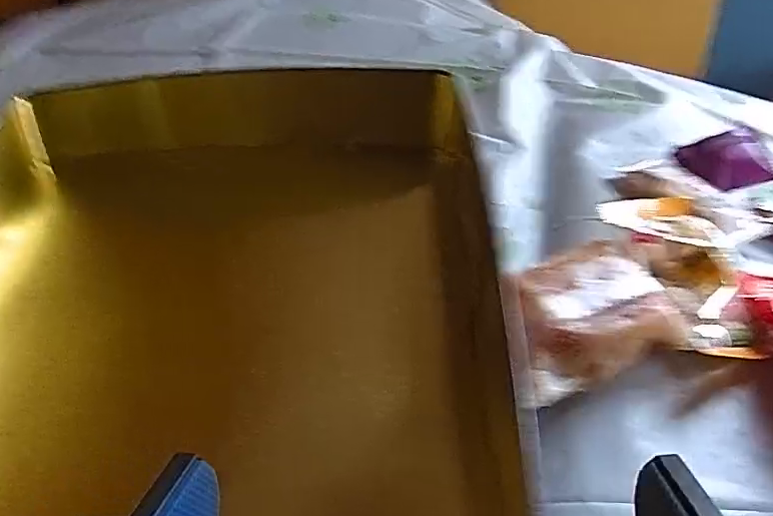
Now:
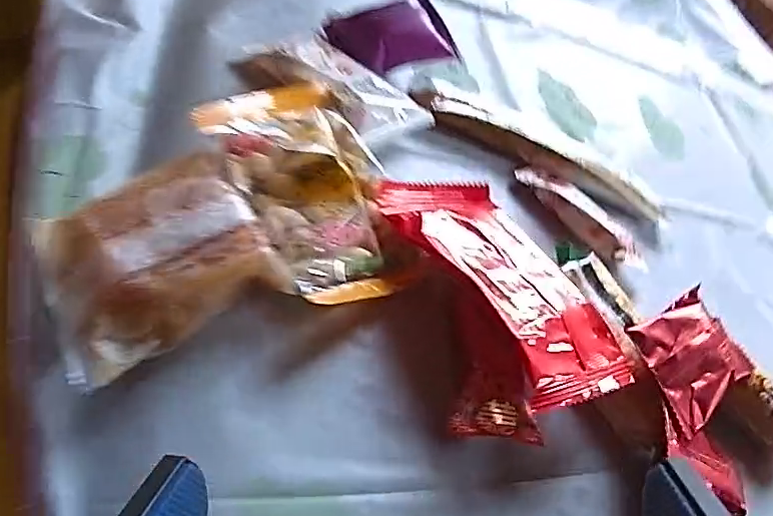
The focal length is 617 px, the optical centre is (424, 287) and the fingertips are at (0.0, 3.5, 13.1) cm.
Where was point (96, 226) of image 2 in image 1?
[533, 287]
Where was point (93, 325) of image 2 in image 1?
[536, 359]
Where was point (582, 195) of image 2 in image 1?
out of view
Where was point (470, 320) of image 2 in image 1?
out of view
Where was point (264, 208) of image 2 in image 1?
[663, 284]
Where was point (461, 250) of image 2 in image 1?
out of view
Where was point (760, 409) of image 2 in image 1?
out of view
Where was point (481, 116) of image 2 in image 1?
out of view
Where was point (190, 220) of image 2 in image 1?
[610, 287]
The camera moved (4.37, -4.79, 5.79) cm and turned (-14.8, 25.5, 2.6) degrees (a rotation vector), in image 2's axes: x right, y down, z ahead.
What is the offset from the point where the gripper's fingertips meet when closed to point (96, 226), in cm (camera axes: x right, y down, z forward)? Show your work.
In image 1: (533, 287)
Lens distortion: too large to triangulate
Depth by eye ≈ 19.7 cm
Right of the camera ≈ -11.7 cm
Down from the camera ≈ -2.2 cm
Offset = (right, down, depth) − fingertips = (-11.7, -2.2, 19.7) − (0.0, 3.5, 13.1) = (-11.7, -5.7, 6.6) cm
Between the fingers? no
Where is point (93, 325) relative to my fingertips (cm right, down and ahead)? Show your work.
In image 1: (536, 359)
Lens distortion: too large to triangulate
Depth by eye ≈ 18.4 cm
Right of the camera ≈ -11.0 cm
Down from the camera ≈ 1.3 cm
Offset = (right, down, depth) − fingertips = (-11.0, 1.3, 18.4) − (0.0, 3.5, 13.1) = (-11.0, -2.2, 5.3) cm
Between the fingers? no
